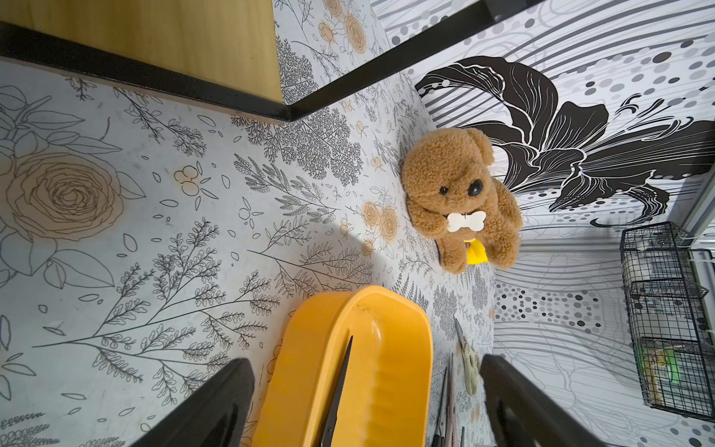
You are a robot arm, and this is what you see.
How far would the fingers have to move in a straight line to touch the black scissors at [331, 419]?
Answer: Approximately 0.173 m.
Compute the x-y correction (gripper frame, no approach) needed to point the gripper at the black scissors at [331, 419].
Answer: Left 0.027 m, down 0.158 m.
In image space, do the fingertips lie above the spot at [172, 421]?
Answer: Yes.
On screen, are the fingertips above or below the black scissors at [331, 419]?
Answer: Above.
